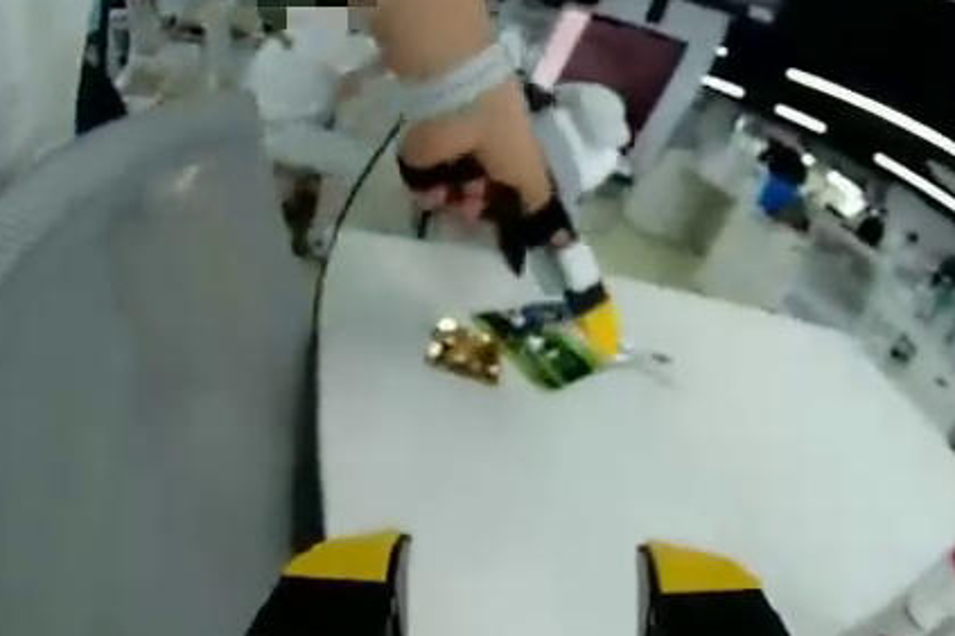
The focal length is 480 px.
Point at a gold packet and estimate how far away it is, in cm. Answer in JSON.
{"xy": [461, 350], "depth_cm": 40.0}
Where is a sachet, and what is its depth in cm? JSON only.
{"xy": [547, 352], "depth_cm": 44.5}
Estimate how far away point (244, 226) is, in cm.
26.3
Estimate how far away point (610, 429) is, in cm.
38.8
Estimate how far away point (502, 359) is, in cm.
41.6
